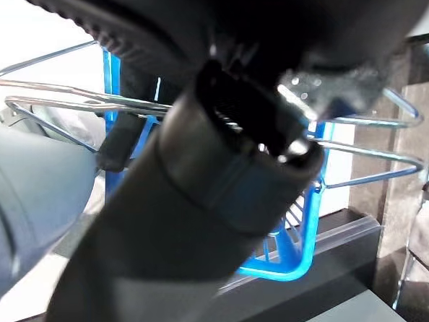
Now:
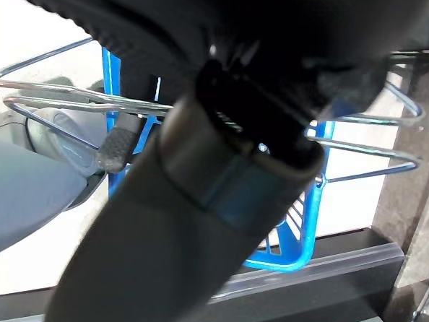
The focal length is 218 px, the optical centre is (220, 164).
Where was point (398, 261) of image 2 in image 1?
[376, 232]
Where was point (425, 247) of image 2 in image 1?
[396, 216]
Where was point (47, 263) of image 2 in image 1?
[38, 284]
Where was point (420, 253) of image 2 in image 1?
[393, 221]
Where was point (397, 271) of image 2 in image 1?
[377, 242]
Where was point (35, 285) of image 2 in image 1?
[26, 310]
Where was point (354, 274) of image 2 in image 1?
[340, 249]
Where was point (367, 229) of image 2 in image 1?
[344, 209]
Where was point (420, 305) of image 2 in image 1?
[403, 273]
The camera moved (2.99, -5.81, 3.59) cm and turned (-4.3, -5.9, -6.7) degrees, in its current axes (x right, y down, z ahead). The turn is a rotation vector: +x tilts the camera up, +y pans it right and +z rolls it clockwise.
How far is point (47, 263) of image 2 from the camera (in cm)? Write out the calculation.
Same point in image 1: (38, 284)
Lens distortion: small
Without the rotation = (38, 284) rotated by (4.3, 5.9, 6.7) degrees = (68, 237)
Parallax in y = 237 - 263 = -26 px
Pixels from centre = 237 - 164 = 73 px
Depth = (focal length × move down - pixels from centre × move ahead) / parallax = (218 × (-5.81) - 73 × 3.59) / (-26) = (-1266.58 - 262.07) / (-26) = -1528.65 / (-26) = 58.8 cm
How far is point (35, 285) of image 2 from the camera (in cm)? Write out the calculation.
Same point in image 1: (26, 310)
Lens distortion: too large to triangulate
Depth by eye ≈ 60.3 cm
